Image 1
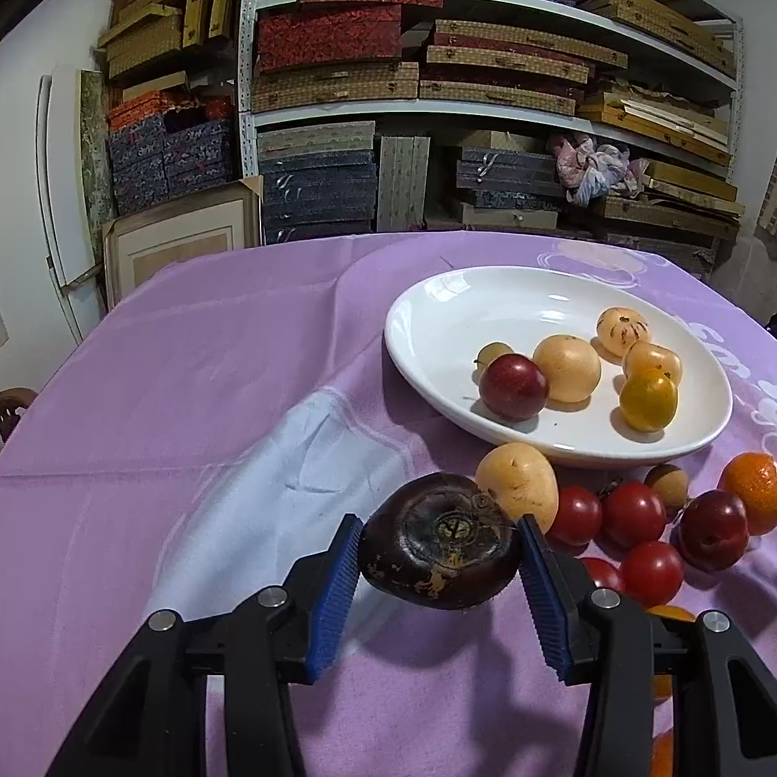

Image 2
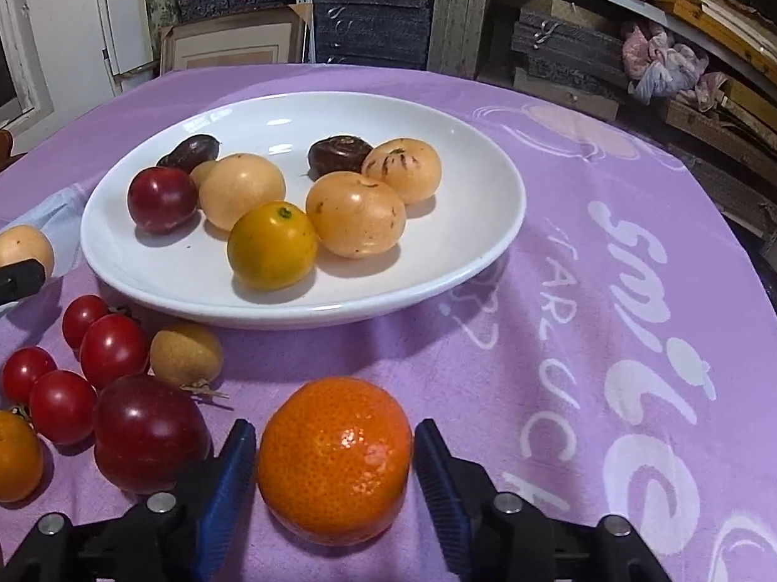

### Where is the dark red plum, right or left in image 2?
left

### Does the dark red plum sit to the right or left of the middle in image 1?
right

